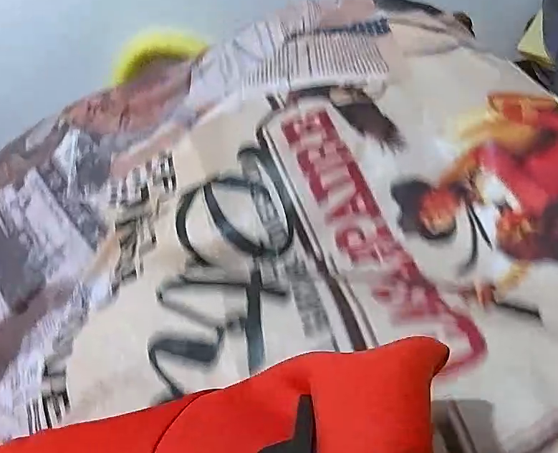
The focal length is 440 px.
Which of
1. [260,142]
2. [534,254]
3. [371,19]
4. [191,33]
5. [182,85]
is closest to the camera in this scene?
[534,254]

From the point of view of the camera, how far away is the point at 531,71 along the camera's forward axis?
111.4 centimetres

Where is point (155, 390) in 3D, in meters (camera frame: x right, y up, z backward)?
(-0.065, -0.081, -0.209)

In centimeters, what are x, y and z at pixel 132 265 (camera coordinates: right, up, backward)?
(-12.0, -2.9, -34.9)

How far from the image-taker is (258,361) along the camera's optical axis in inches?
7.91

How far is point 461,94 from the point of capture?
32.2 cm

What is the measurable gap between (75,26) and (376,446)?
1334mm

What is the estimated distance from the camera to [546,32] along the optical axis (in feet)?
3.122

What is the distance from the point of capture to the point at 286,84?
0.366 metres

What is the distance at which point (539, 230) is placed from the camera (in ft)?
0.800

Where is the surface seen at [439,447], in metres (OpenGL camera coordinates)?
(0.064, -0.088, -0.153)

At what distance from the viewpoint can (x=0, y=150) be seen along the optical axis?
0.536 m

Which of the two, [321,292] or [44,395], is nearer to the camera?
[321,292]

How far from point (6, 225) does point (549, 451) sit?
20.93 inches

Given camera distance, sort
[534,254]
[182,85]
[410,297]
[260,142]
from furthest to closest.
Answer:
[182,85], [260,142], [534,254], [410,297]

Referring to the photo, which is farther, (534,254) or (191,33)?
(191,33)

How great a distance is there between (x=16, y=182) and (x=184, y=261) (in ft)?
1.048

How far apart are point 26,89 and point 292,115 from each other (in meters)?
1.232

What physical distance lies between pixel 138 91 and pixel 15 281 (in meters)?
0.271

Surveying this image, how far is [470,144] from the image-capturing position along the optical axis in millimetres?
293

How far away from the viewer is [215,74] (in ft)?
1.594

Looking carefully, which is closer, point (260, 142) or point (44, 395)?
point (44, 395)

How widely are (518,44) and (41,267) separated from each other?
48.08 inches
